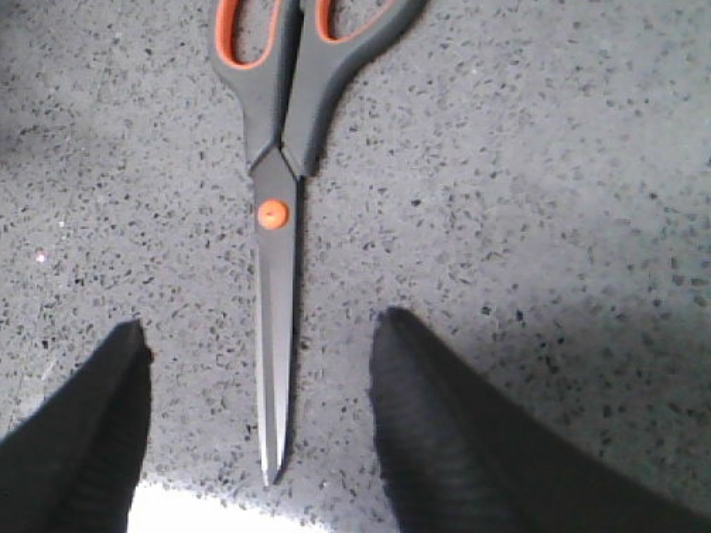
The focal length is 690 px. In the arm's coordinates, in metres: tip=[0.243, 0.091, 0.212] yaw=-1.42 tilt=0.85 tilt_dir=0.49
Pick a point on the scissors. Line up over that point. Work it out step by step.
Scissors: pixel (294, 95)
Spot straight below the gripper: (392, 418)
Gap right in the image ≈ -0.018 m
Gap up in the image ≈ 0.105 m
Image right, in the arm's axes = (cos(yaw), sin(yaw)) = (cos(-1.42), sin(-1.42)) = (0.150, -0.989)
Image up, in the arm's axes = (-sin(yaw), cos(yaw)) = (0.989, 0.150)
Move = gap right × image right + gap up × image up = -0.018 × (0.150, -0.989) + 0.105 × (0.989, 0.150) = (0.101, 0.034) m
Goal = tip + move = (0.243, 0.091) + (0.101, 0.034) = (0.344, 0.125) m
Length of the move = √(0.101² + 0.034²) = 0.107 m
Lined up already (within 0.02 m)? 0.107 ≥ 0.02, so no
